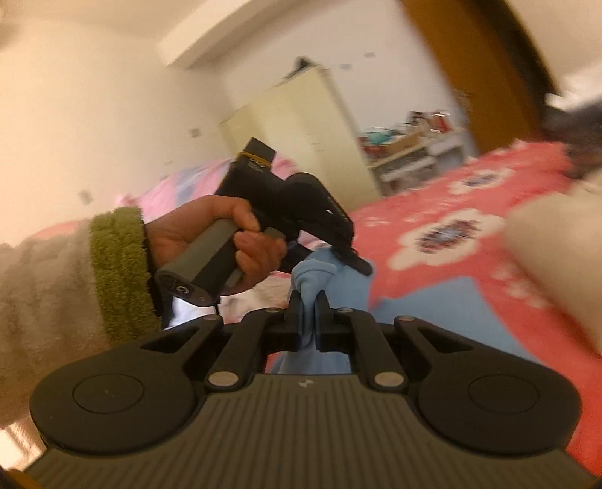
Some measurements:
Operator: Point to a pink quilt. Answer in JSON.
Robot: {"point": [181, 181]}
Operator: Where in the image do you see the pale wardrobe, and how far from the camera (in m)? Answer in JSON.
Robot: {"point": [301, 132], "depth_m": 2.28}
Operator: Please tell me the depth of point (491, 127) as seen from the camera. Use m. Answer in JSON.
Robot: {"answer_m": 1.83}
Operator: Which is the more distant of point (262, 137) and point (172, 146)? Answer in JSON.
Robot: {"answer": "point (262, 137)"}
